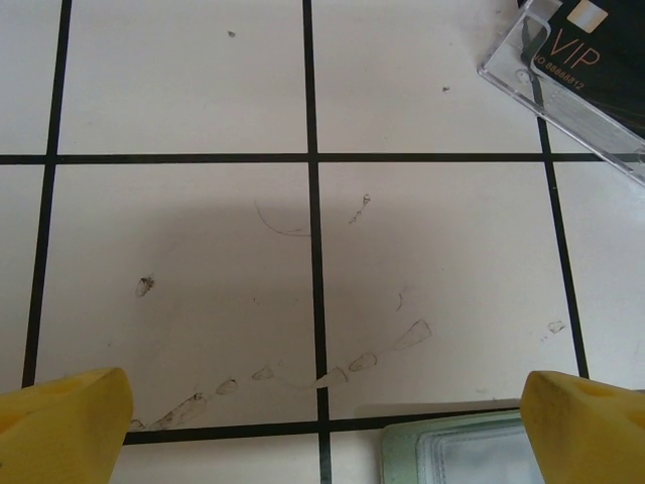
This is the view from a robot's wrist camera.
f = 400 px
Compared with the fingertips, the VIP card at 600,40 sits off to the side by 10.6 centimeters to the right.
